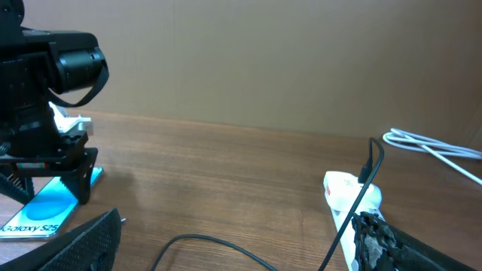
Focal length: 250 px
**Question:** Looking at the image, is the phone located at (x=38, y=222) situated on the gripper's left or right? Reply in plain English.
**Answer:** To center on the phone located at (x=38, y=222), the arm must translate left.

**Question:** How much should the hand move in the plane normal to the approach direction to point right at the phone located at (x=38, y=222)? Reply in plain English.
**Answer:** The in-plane displacement from the gripper axis to the phone located at (x=38, y=222) amounts to 25.4 centimeters left and 15.6 centimeters down.

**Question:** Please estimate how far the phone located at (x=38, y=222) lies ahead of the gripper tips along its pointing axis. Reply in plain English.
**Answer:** Counting only the direction the gripper points, the phone located at (x=38, y=222) is ahead of the jaw tips by 15.8 centimeters.

